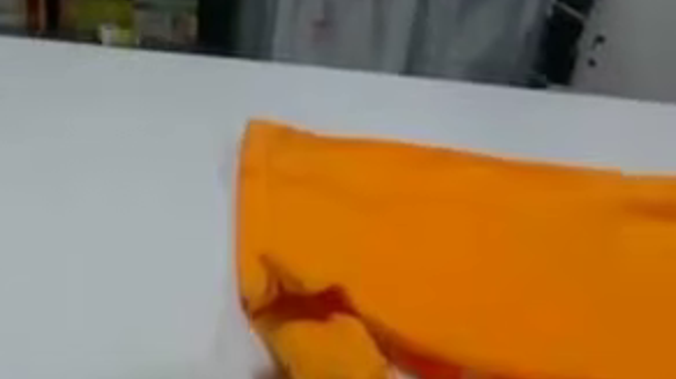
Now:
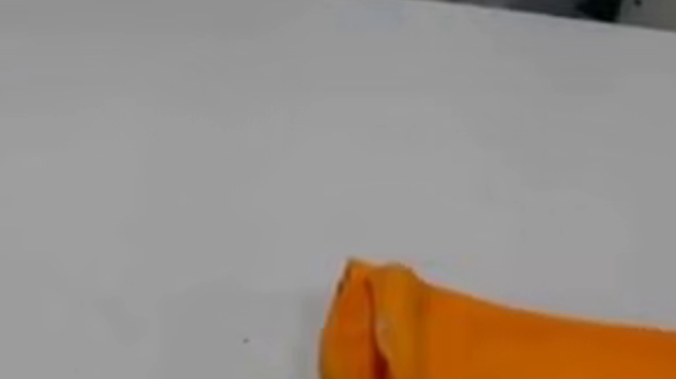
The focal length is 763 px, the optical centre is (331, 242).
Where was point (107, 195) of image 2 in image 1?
[6, 290]
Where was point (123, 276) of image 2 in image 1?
[11, 378]
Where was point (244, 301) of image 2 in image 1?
out of view
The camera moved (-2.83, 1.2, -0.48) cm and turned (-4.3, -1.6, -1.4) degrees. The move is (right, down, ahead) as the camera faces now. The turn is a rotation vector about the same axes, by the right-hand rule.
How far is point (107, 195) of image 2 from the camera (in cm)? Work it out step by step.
In image 1: (6, 290)
Lens distortion: small
Corrected for the turn = (6, 290) rotated by (4.3, 1.6, 1.4) degrees = (31, 225)
Shift in x = 31 - 107 = -76 px
Pixels from centre = 31 - 331 = -300 px
Depth = (focal length * move right - pixels from centre * move ahead) / shift = (763 * (-2.83) - (-300) * (-0.48)) / (-76) = (-2159.29 - 144) / (-76) = -2303.29 / (-76) = 30.3 cm
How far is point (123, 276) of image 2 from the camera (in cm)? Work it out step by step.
In image 1: (11, 378)
Lens distortion: small
Corrected for the turn = (11, 378) rotated by (4.3, 1.6, 1.4) degrees = (36, 311)
Shift in x = 36 - 123 = -87 px
Pixels from centre = 36 - 331 = -295 px
Depth = (focal length * move right - pixels from centre * move ahead) / shift = (763 * (-2.83) - (-295) * (-0.48)) / (-87) = (-2159.29 - 141.6) / (-87) = -2300.89 / (-87) = 26.4 cm
